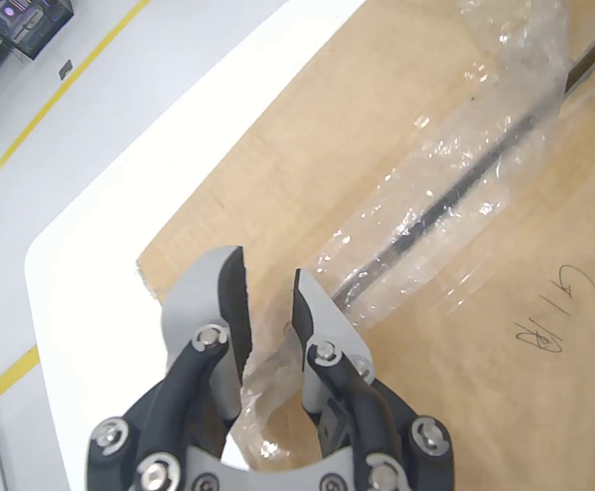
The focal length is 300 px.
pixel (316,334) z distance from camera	0.095 meters
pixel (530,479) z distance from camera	0.107 meters
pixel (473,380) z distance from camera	0.120 meters
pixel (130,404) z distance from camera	0.359 meters
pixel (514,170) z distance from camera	0.135 meters
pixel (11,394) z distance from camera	1.244 meters
